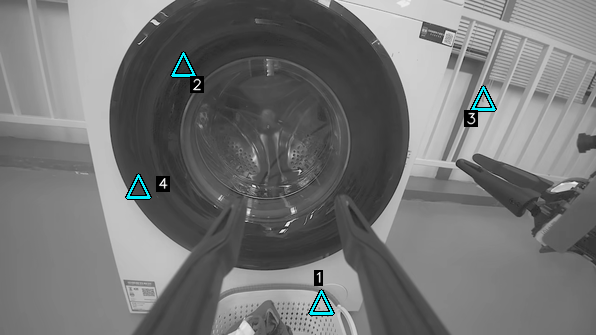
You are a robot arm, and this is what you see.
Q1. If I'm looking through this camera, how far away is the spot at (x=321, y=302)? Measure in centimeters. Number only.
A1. 50.7

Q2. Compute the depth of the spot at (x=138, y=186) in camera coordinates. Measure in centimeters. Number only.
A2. 36.2

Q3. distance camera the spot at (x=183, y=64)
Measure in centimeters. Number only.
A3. 31.8

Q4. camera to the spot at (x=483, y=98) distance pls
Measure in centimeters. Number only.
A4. 136.0

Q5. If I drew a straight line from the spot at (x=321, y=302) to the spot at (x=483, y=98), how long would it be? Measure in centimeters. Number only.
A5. 155.7

